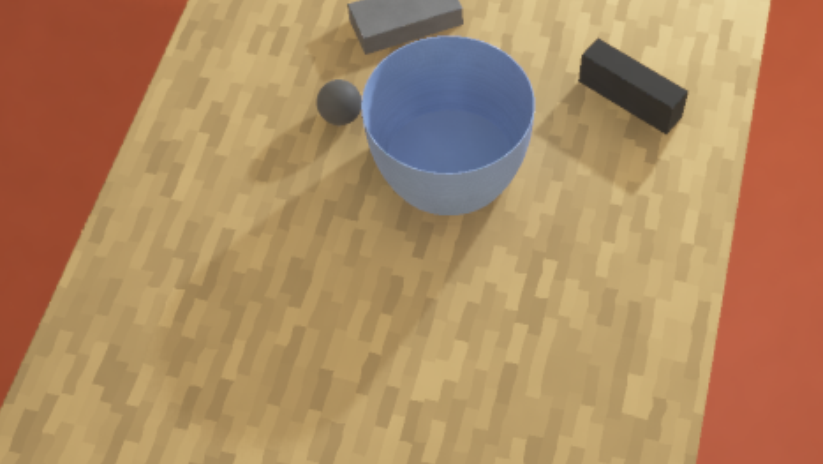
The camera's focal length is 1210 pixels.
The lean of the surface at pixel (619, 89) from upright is 1°.
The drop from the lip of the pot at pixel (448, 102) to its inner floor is 9 centimeters.
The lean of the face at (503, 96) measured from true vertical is 12°.
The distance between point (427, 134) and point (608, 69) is 18 centimeters.
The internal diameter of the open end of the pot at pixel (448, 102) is 15 centimeters.
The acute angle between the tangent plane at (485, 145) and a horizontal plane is 0°.
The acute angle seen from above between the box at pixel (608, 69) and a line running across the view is 40°.
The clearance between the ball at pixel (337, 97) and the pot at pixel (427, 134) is 3 centimeters.
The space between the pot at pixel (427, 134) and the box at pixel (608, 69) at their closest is 8 centimeters.
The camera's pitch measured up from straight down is 32°.
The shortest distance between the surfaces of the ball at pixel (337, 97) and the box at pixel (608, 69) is 21 centimeters.
